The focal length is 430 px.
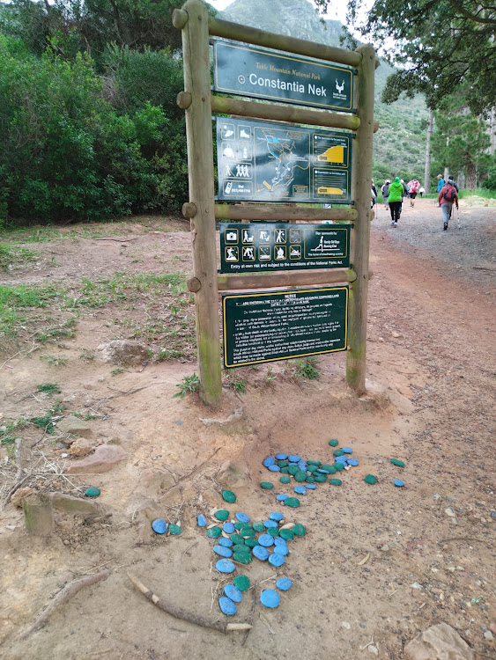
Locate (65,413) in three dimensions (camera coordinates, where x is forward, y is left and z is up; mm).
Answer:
(3412, 1445, -660)

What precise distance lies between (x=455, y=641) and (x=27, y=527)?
2181 millimetres

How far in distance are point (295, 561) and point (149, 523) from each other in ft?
2.93

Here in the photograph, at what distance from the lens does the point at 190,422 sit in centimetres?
352

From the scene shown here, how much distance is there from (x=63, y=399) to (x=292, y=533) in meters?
2.13

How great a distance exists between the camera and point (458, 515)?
9.95 ft

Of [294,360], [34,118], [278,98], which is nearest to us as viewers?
[278,98]

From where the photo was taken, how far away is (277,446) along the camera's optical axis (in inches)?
148

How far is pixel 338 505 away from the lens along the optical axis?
3.10m

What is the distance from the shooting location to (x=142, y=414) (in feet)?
11.6

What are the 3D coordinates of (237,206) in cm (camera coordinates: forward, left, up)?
(363, 9, 104)

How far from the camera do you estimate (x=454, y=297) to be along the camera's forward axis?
26.7 ft

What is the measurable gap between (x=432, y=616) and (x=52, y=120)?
42.7 ft

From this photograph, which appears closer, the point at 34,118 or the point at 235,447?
the point at 235,447

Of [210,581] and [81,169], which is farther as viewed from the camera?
[81,169]

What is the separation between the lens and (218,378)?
148 inches

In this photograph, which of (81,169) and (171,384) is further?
(81,169)

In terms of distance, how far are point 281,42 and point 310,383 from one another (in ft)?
10.3

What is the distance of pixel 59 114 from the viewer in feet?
37.4

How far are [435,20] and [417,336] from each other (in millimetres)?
8892

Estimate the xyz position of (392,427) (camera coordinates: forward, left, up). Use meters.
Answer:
(4.23, -1.42, -0.96)

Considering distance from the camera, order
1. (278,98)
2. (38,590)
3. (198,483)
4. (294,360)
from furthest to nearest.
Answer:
(294,360), (278,98), (198,483), (38,590)

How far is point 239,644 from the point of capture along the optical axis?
1.97m
